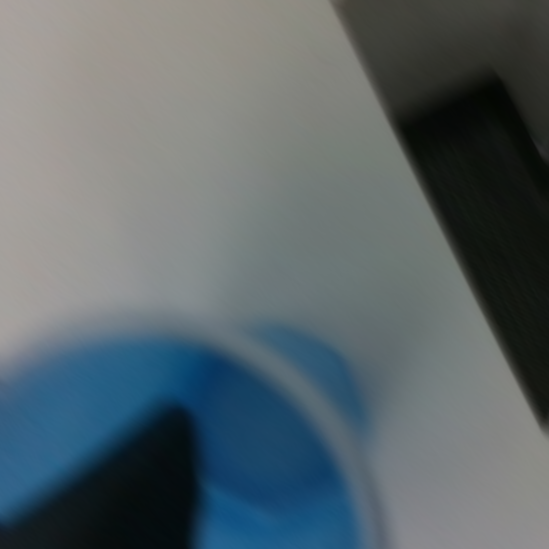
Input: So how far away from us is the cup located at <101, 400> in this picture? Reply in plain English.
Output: The camera is separated from the cup located at <101, 400> by 0.184 m.
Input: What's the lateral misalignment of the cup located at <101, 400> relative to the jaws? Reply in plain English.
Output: The left/right displacement of the cup located at <101, 400> relative to the tool tip is 0.075 m left.
